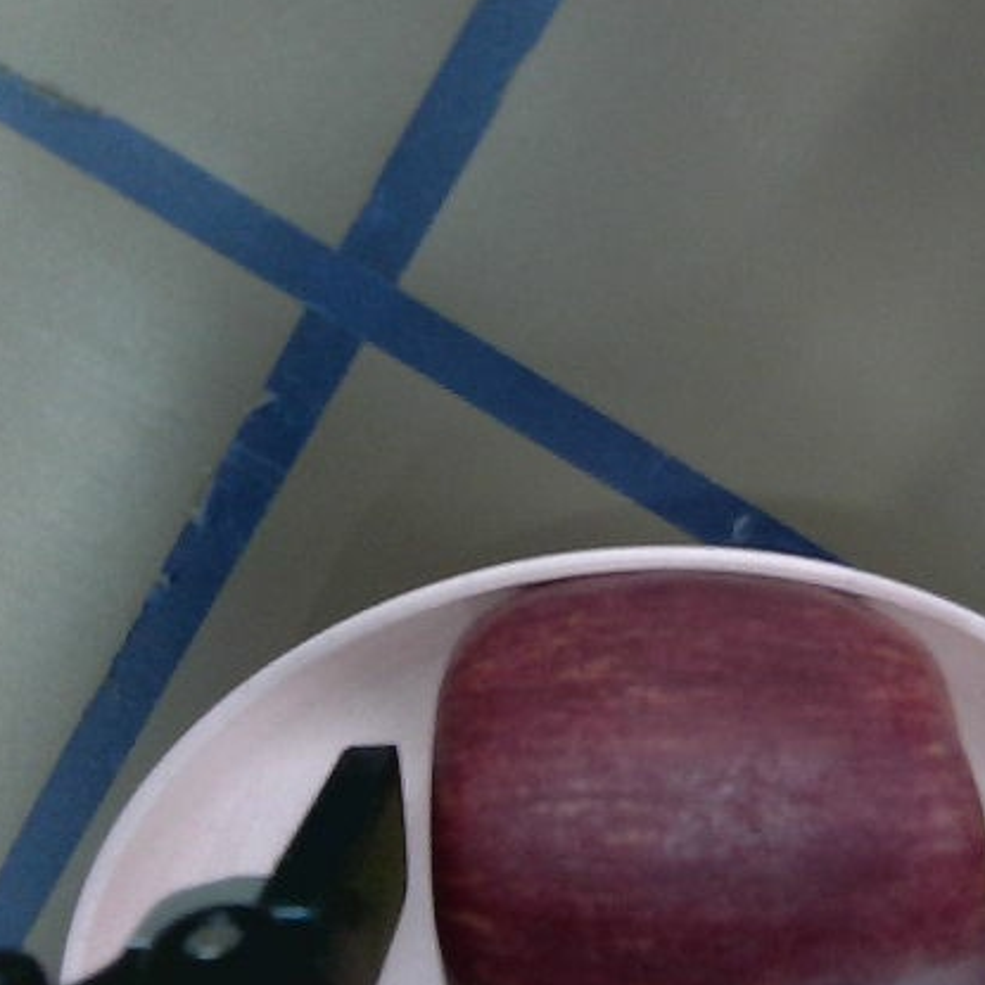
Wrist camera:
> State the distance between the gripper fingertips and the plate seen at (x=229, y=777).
3.0 inches
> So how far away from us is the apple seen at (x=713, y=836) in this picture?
4.7 inches
